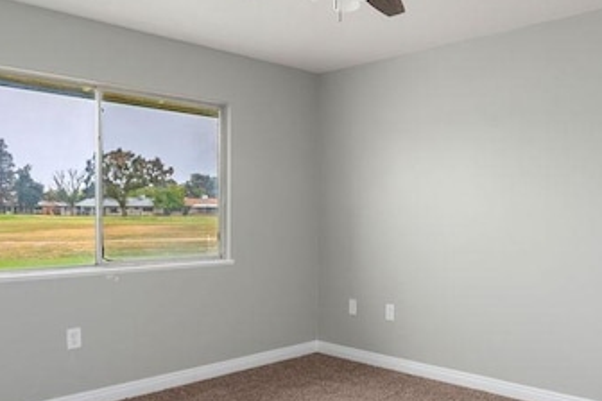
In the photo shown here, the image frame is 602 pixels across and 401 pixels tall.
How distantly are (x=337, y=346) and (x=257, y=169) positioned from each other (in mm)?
1566

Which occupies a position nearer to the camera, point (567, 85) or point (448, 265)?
point (567, 85)

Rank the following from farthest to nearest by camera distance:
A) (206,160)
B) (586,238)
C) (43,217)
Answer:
(206,160), (43,217), (586,238)

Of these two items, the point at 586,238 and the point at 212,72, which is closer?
the point at 586,238

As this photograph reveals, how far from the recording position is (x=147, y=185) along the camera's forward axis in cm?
411

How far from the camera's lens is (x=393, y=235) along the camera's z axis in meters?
4.26

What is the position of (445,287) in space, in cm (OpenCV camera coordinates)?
(101, 61, 390)

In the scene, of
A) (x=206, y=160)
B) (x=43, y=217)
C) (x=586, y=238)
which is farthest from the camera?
(x=206, y=160)

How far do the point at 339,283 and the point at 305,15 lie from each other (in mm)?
2211

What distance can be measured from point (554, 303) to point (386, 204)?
1.49 metres

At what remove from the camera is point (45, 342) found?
3.56 metres

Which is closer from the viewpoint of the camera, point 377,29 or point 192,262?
point 377,29

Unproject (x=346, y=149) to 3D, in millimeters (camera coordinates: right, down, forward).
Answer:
(386, -415, 4632)

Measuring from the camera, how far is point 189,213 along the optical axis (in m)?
4.31

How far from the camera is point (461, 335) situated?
379 cm

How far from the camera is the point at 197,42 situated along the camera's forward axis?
4091 millimetres

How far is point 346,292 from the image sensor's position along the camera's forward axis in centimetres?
462

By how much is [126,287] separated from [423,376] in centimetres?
208

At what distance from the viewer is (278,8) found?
10.7 feet

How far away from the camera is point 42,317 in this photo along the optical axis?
11.7 feet

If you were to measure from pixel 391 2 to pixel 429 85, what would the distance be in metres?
1.69

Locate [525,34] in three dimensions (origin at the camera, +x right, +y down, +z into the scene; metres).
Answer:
(1.42, -1.05, 3.42)

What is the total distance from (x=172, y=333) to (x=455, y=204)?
210 centimetres
